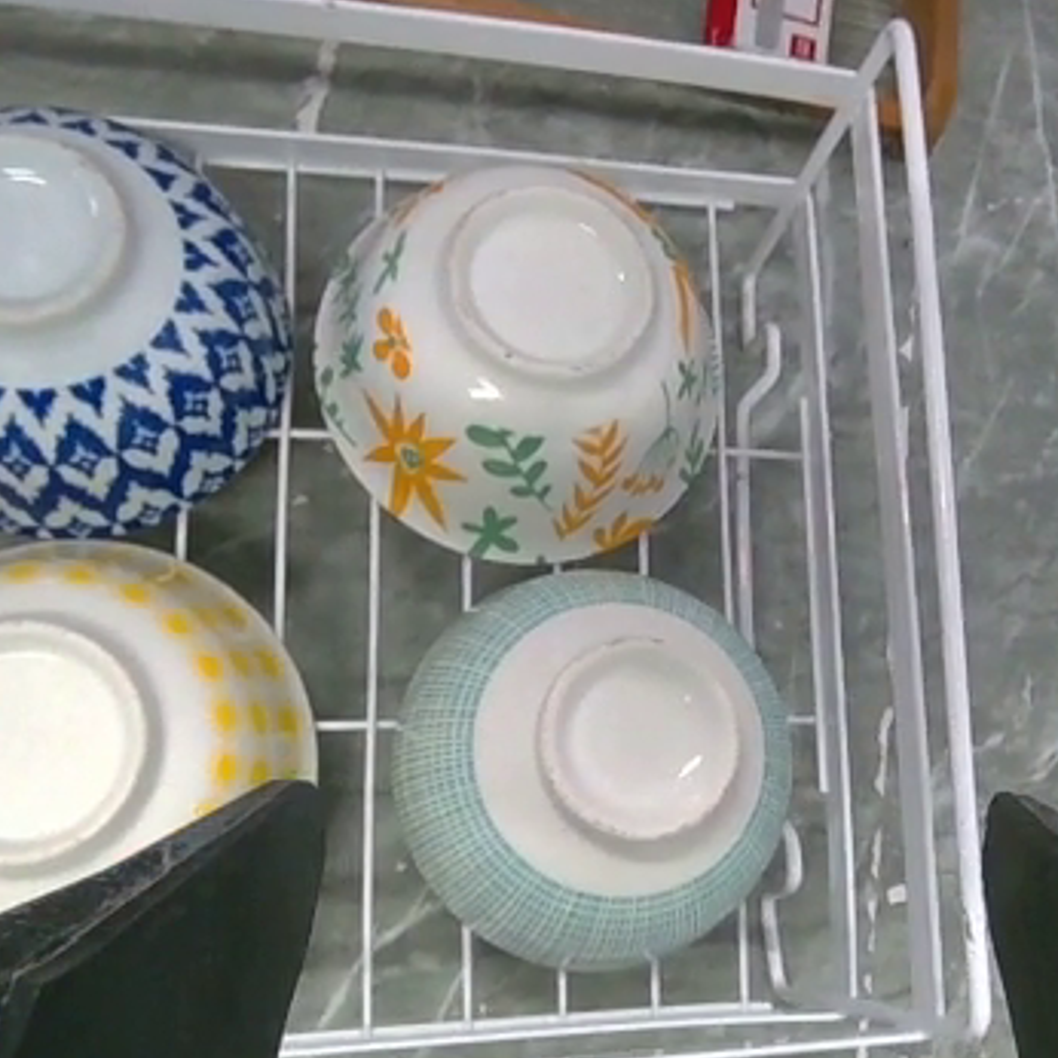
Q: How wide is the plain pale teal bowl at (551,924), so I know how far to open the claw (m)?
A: about 0.102 meters
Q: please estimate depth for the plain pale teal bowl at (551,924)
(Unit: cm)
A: about 29.3 centimeters
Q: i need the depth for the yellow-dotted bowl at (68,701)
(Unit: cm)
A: about 26.3 centimeters
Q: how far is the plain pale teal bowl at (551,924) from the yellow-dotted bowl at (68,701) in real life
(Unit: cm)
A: about 12.2 centimeters
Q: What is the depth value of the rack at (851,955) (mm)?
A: about 390 millimeters
